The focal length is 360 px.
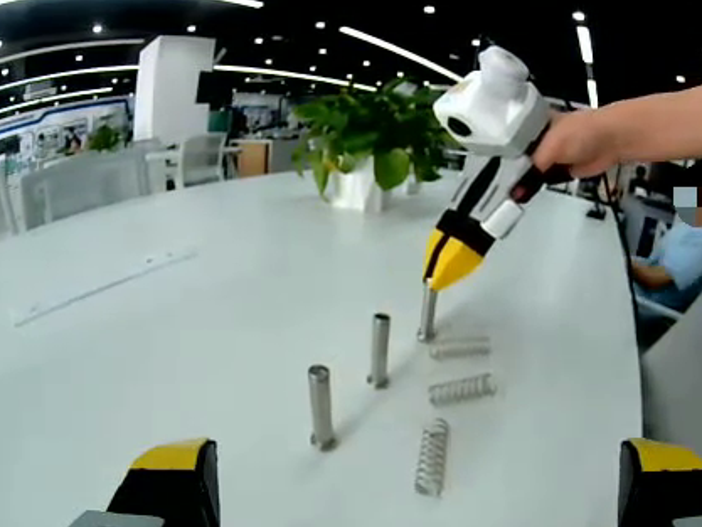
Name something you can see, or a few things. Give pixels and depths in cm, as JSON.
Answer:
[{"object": "pins", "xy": [320, 408], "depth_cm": 18.5}]

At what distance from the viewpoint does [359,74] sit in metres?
5.892

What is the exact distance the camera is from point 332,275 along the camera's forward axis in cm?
44.4

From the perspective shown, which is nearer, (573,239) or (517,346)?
(517,346)

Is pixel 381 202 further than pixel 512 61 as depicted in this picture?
Yes

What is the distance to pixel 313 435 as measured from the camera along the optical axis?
0.648 ft

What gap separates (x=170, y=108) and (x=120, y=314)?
5740 mm

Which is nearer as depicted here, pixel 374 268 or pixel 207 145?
pixel 374 268

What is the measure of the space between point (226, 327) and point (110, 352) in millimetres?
121

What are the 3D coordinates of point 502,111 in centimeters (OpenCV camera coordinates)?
(10.7, -11.5, 22.9)

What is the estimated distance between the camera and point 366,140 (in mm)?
662

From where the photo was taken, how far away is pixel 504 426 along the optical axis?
209mm

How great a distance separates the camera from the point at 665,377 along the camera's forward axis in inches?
8.63

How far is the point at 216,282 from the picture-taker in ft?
1.356

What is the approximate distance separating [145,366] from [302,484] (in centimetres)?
17.4

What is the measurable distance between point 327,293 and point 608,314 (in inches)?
14.02

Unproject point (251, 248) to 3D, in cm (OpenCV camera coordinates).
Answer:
(-15.2, -2.4, 52.8)

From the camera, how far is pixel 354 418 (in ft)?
0.728
